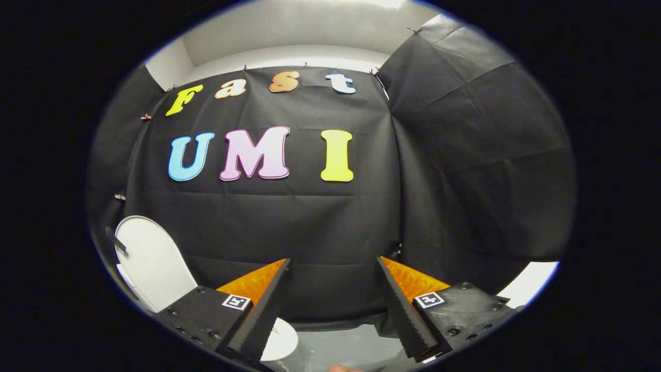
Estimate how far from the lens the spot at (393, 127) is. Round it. 96 cm
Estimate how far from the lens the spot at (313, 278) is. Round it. 71 cm
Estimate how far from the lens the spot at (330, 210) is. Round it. 80 cm
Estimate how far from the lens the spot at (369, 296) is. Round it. 74 cm
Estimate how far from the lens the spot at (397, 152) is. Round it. 91 cm
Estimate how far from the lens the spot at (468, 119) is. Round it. 51 cm
